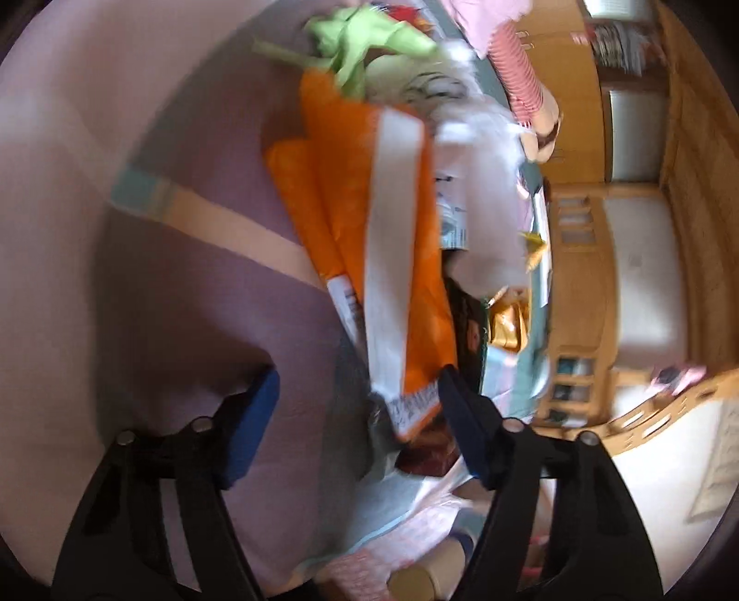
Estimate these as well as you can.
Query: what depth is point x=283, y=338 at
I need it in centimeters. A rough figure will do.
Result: The camera is 12cm from point x=283, y=338.
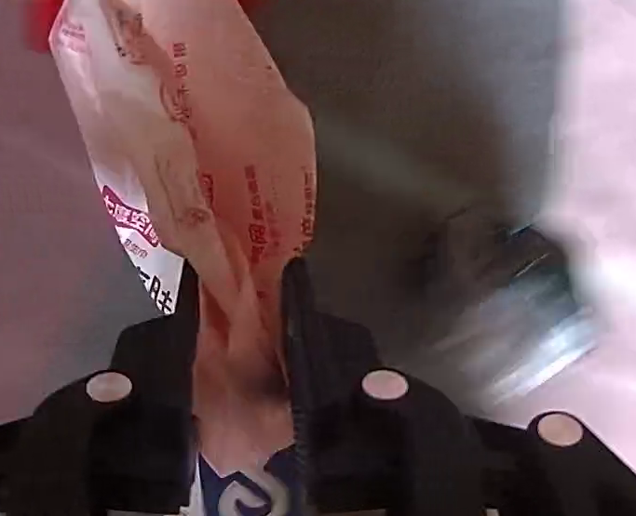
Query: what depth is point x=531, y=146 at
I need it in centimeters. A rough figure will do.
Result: The camera is 24cm from point x=531, y=146.
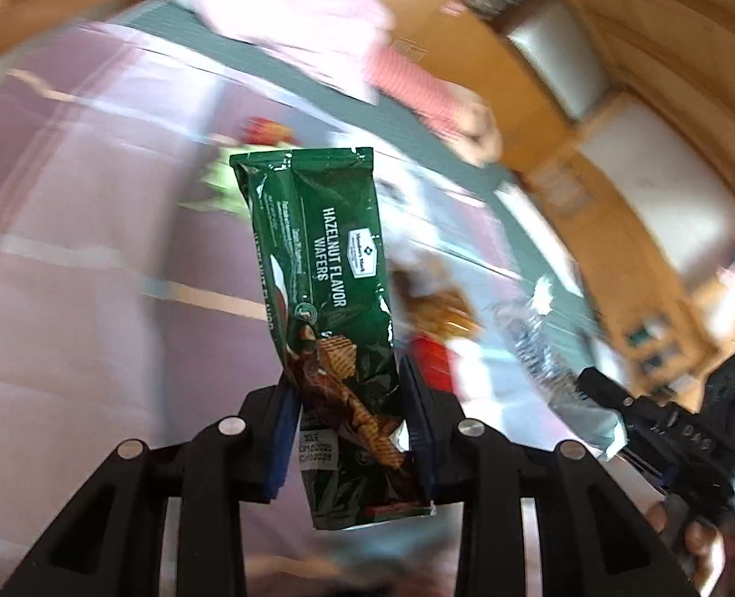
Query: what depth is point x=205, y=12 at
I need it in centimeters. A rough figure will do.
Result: The camera is 47cm from point x=205, y=12.
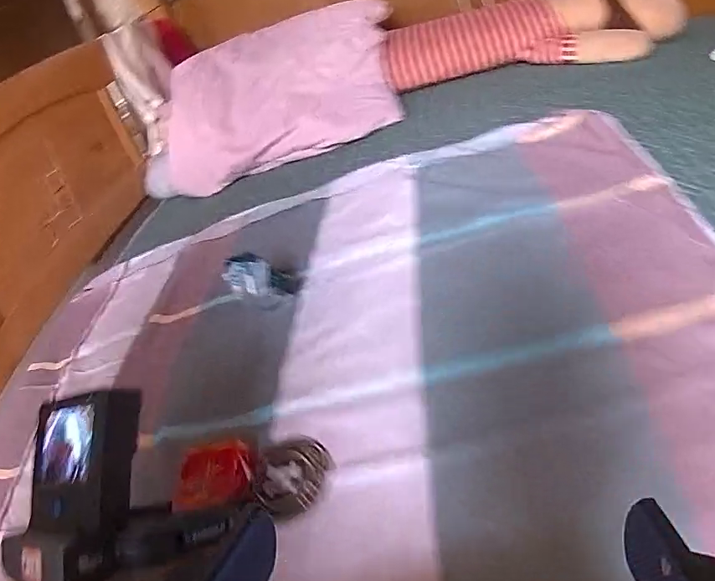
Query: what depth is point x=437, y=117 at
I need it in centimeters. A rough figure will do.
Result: The camera is 87cm from point x=437, y=117.
